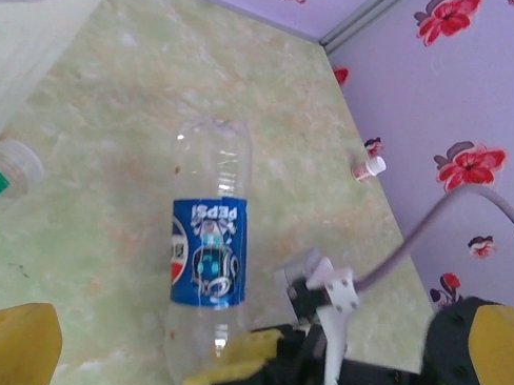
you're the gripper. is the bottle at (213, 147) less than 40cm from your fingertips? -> yes
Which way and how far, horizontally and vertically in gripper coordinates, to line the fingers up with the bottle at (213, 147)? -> left: 3.9cm / down: 6.3cm
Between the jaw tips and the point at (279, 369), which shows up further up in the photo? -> the jaw tips
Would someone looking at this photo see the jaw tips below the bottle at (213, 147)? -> yes
